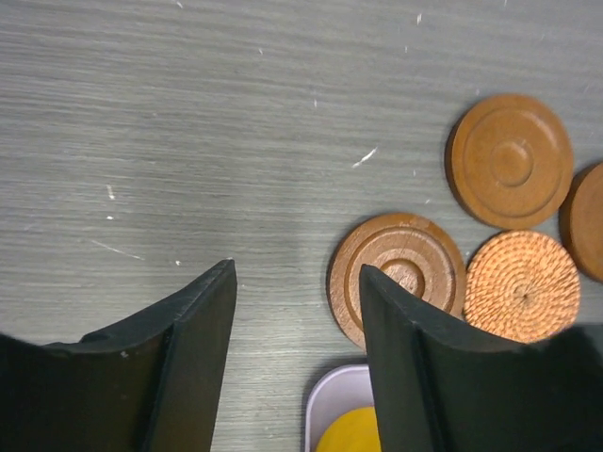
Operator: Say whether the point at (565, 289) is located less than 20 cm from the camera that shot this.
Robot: nope
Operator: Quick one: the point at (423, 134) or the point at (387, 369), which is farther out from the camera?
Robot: point at (423, 134)
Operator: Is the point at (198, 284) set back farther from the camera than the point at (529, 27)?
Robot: nope
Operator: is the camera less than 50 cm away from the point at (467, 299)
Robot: yep
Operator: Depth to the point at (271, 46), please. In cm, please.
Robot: 27.4
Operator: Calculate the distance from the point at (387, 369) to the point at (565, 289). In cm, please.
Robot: 28.2
